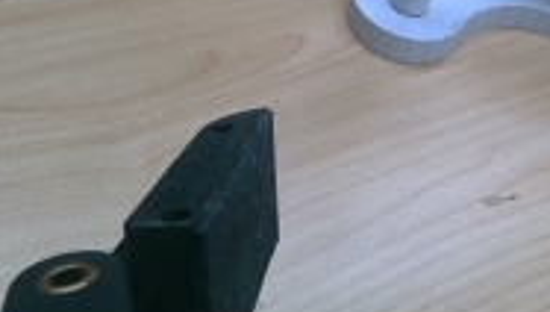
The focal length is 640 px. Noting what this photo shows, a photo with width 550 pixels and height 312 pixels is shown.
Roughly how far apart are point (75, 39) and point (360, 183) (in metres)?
0.137

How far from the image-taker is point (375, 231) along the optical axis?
248mm

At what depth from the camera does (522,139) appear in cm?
28.3

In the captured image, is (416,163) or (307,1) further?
(307,1)

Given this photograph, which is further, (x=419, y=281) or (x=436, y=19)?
(x=436, y=19)

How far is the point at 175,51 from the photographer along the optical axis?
0.290 m

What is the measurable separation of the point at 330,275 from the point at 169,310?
16.7cm

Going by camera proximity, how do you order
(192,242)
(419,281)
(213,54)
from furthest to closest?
(213,54)
(419,281)
(192,242)

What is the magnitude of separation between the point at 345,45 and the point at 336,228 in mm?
100

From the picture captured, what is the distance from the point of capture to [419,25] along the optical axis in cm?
29.9

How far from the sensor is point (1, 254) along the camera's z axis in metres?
0.230

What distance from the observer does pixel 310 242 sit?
0.243 meters

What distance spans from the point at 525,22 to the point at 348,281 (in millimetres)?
182

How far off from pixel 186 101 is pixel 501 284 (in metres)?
0.148

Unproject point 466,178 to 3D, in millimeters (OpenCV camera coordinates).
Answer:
(83, 10, 267)

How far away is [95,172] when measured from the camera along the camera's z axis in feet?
0.825

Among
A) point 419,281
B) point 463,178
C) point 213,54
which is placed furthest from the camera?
point 213,54

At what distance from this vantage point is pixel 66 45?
0.936ft

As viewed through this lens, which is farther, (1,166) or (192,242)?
(1,166)

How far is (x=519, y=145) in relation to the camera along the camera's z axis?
28.1cm

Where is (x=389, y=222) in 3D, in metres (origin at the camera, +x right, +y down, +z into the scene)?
(0.046, 0.026, 0.251)

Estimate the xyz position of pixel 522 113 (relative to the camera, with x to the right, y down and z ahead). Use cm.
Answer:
(11.9, -2.0, 29.2)

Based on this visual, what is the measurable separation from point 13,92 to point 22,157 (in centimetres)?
3.2
